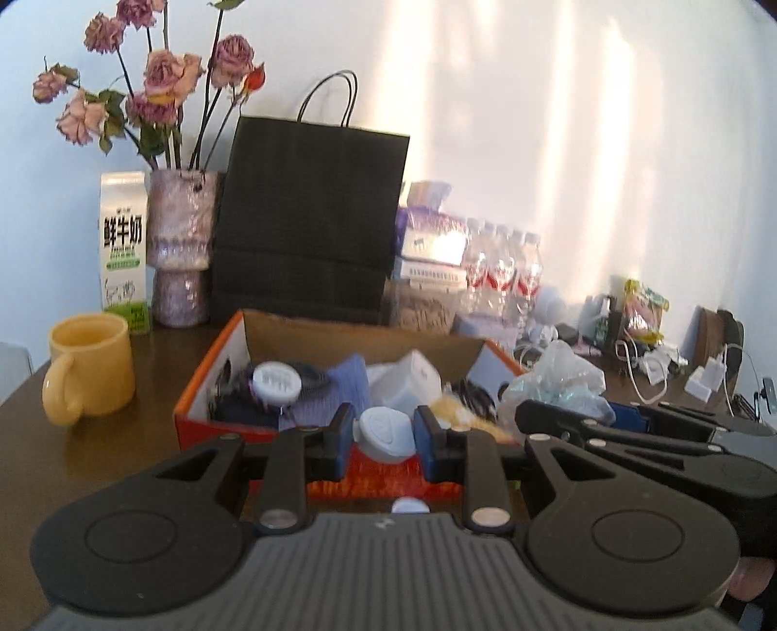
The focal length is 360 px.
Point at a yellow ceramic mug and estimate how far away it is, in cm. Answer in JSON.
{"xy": [90, 377], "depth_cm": 25.5}
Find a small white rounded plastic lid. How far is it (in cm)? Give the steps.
Pixel: (276, 382)
Edges: (252, 376), (300, 392)
Apparent size = √((300 - 252)² + (392 - 376)²) = 51 px
True size ≈ 4.1 cm
Distance = focal length · true size / apparent size = 360 · 4.1 / 51 = 28.9 cm
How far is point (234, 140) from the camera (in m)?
0.43
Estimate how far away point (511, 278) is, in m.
0.65
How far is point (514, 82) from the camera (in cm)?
56.2
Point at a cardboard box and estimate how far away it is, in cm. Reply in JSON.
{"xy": [255, 336], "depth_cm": 43.2}
